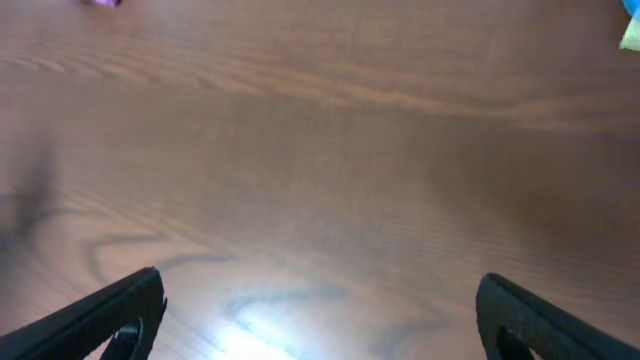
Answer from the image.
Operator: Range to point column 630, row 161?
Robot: around 255 millimetres
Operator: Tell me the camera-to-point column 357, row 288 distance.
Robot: around 278 millimetres
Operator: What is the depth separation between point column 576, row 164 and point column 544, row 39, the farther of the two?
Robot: around 40 millimetres
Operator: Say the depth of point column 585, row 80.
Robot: around 283 millimetres
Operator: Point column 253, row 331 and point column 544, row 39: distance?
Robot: around 383 millimetres
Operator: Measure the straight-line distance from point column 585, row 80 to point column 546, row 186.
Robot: around 106 millimetres
